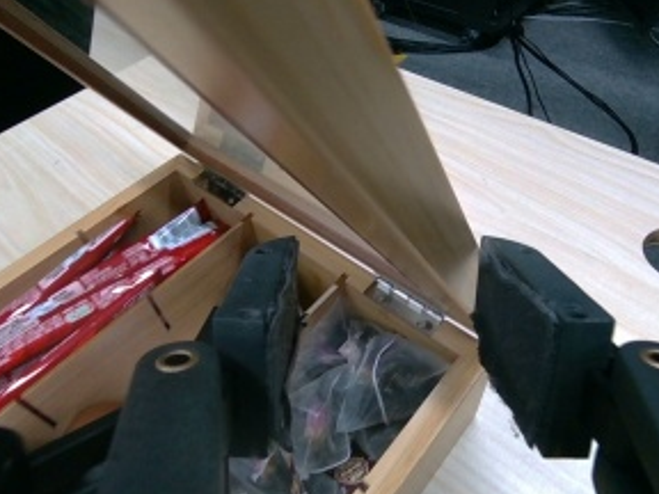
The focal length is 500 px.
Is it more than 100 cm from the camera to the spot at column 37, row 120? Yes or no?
no
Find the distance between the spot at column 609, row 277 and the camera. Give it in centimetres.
32.1 cm
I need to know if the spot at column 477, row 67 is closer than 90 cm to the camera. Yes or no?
no
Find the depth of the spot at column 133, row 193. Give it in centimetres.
30.1 cm
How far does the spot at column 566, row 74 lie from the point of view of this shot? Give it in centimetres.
154.1 cm
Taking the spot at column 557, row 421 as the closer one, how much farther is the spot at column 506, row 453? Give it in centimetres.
18.4 cm
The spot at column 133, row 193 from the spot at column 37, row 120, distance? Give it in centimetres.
27.7 cm
